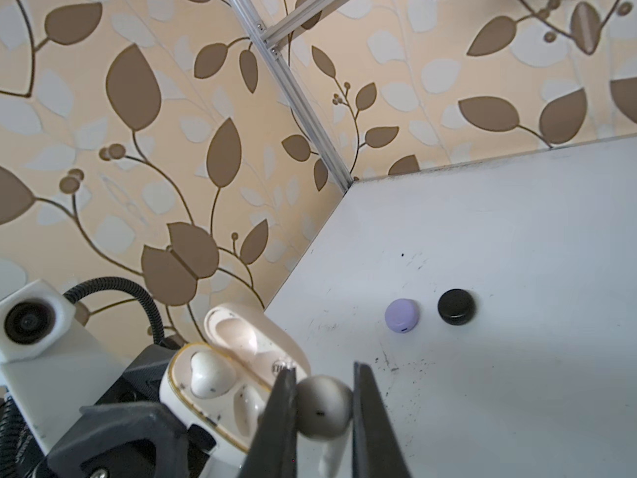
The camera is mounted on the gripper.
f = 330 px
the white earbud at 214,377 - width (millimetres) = 17
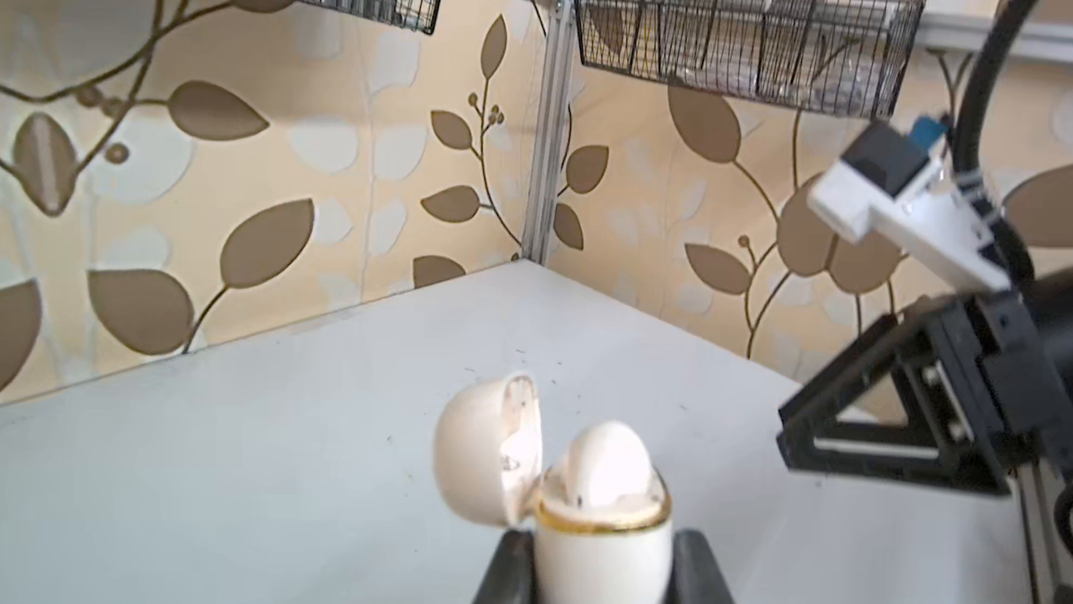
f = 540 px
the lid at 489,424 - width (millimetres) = 18
